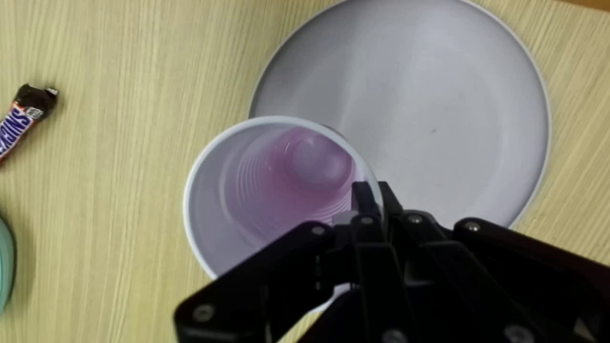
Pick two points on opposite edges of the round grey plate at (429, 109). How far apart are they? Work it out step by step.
Physical size ≈ 24.8 cm
Edges: (302, 25), (545, 166)
Size in the image = sqrt((545 - 302)^2 + (166 - 25)^2) = 281 px
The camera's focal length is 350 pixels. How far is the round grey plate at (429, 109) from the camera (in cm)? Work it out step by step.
Distance = focal length * physical size / size in the image = 350 * 24.8 / 281 = 30.9 cm
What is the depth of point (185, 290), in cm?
40.4
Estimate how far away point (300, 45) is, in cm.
31.1
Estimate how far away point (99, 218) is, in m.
0.391
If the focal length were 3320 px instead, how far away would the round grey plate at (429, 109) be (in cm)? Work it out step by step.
Distance = focal length * physical size / size in the image = 3320 * 24.8 / 281 = 293.0 cm
